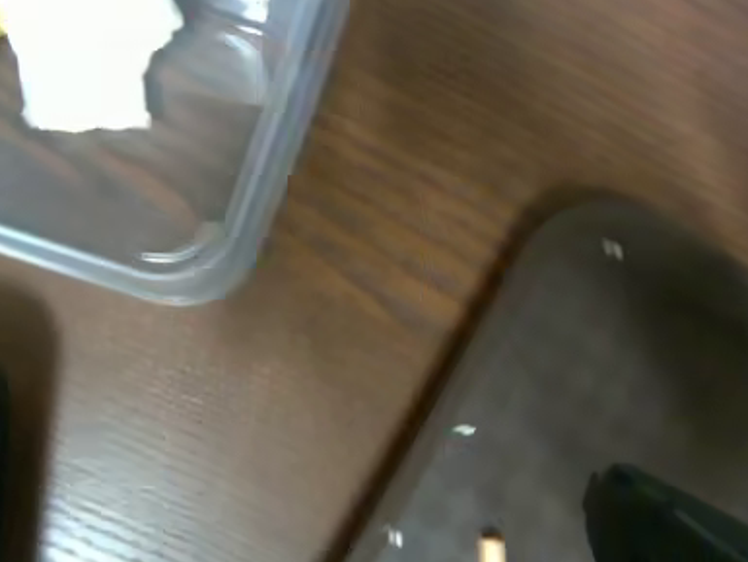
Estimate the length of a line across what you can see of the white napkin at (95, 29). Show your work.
Physical span: about 6.6 cm
Endpoints: (4, 29), (177, 29)
Span in pixels = 177 - 4 = 173 px
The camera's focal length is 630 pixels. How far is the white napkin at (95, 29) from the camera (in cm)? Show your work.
Distance from the camera = focal length * physical span / span in pixels = 630 * 6.6 / 173 = 24.0 cm
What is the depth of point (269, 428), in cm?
25.4
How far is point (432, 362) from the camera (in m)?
0.262
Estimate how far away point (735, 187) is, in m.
0.283
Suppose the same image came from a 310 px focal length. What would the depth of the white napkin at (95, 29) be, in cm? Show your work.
Distance from the camera = focal length * physical span / span in pixels = 310 * 6.6 / 173 = 11.8 cm
